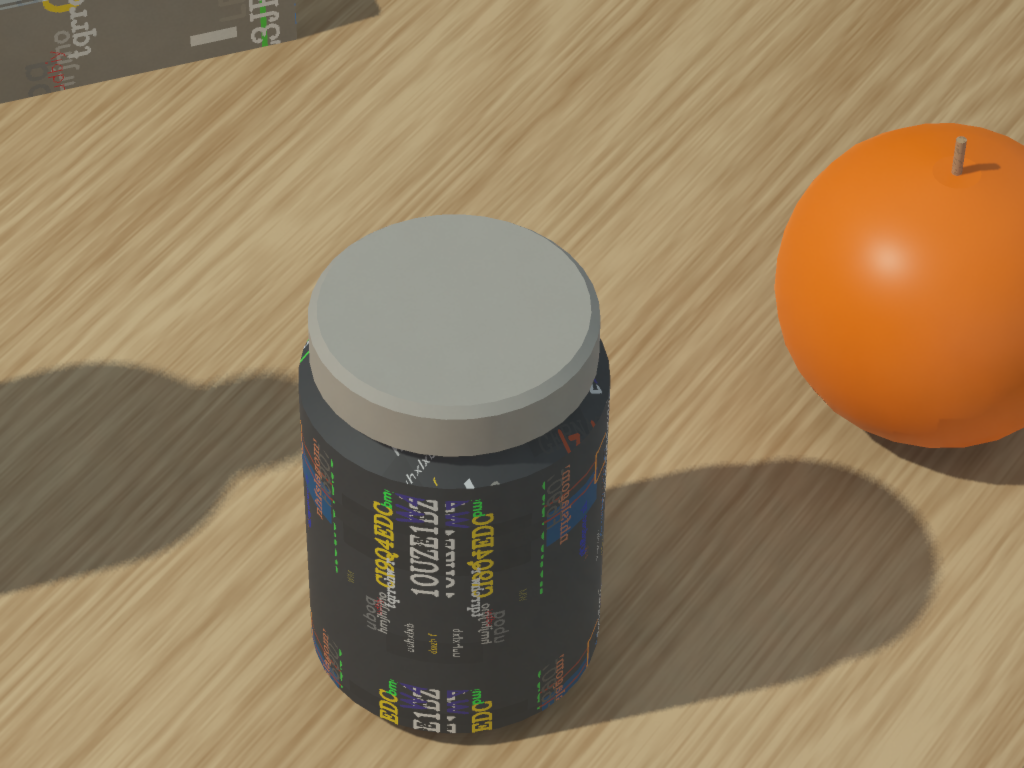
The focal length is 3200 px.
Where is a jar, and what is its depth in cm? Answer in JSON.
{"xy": [454, 471], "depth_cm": 66.5}
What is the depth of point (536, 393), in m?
0.658
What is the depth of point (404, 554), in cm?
68.3
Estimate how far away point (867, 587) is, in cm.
76.3
